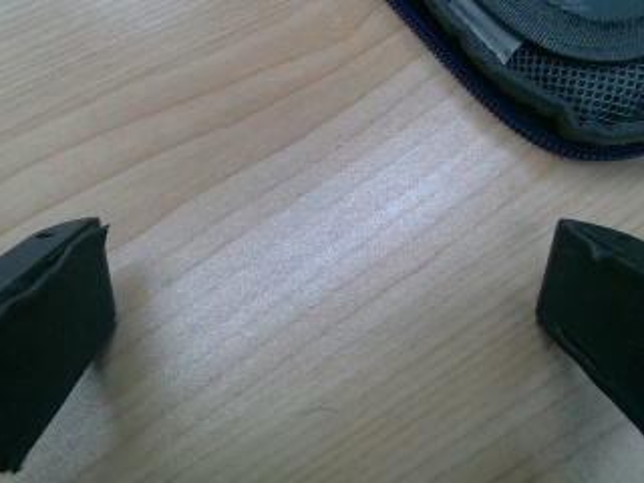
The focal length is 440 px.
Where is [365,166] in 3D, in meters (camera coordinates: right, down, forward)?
(0.011, -0.019, 0.113)

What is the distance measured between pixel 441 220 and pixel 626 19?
6.8 centimetres

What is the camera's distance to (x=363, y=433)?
0.090 metres

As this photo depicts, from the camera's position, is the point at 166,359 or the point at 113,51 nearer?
the point at 166,359

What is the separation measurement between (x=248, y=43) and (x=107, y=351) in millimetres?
92

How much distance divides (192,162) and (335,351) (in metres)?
0.059

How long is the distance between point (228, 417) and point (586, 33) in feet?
0.408

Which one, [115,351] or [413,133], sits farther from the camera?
[413,133]

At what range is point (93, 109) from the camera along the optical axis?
11.5 centimetres

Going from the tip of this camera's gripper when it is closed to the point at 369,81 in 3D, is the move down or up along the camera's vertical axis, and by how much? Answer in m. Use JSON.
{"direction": "up", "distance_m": 0.047}

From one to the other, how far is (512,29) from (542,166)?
36 millimetres

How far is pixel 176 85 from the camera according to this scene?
0.120 metres

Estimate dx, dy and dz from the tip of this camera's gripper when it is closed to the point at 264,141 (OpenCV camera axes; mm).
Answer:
(-19, -28, 2)

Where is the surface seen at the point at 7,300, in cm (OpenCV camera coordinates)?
(-4.4, 0.8, 5.8)

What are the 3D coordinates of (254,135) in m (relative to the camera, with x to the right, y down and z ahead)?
(-0.018, -0.028, 0.115)

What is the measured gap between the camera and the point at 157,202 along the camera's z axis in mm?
106

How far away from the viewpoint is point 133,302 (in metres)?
0.097

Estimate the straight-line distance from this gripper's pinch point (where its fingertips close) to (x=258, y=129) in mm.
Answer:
38

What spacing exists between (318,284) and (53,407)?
0.056 meters

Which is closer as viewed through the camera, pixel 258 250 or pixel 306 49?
pixel 258 250

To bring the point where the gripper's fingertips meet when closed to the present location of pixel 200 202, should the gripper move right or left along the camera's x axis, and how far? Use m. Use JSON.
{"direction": "left", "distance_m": 0.034}

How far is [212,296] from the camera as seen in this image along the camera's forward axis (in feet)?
0.322

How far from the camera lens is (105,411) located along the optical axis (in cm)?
8.8

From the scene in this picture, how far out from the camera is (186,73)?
0.398 feet

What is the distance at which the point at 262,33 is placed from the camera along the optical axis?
0.128m
